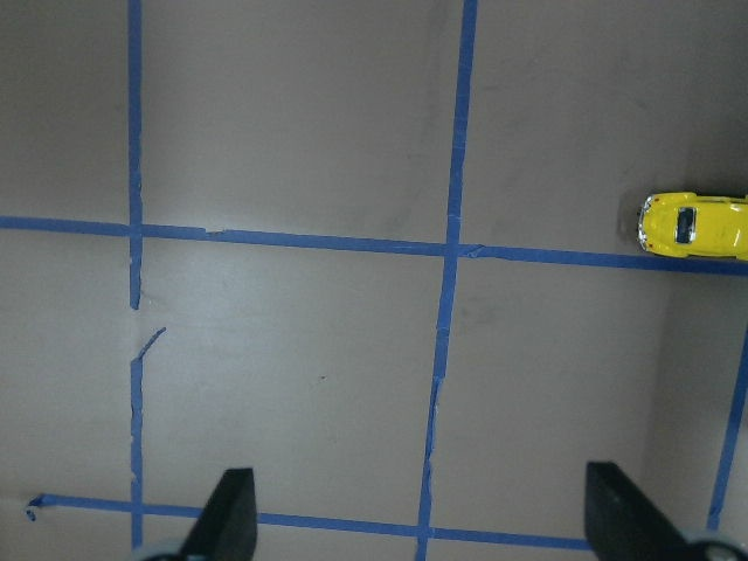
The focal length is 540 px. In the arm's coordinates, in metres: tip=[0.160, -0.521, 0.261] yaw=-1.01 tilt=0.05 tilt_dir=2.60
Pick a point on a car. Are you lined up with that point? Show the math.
Car: pixel (681, 224)
Going straight down, the gripper lands at: (407, 315)
Gap right in the picture ≈ 0.195 m
Gap up in the picture ≈ 0.069 m
Picture right, in the arm's axes = (cos(yaw), sin(yaw)) = (cos(-1.01), sin(-1.01)) = (0.532, -0.847)
Picture up, in the arm's axes = (-sin(yaw), cos(yaw)) = (0.847, 0.532)
Move = gap right × picture right + gap up × picture up = 0.195 × (0.532, -0.847) + 0.069 × (0.847, 0.532) = (0.162, -0.128) m
Goal = tip + move = (0.160, -0.521) + (0.162, -0.128) = (0.322, -0.649) m
Distance to move = √(0.162² + (-0.128)²) = 0.206 m
Lined up (within 0.02 m)? 0.206 ≥ 0.02, so no
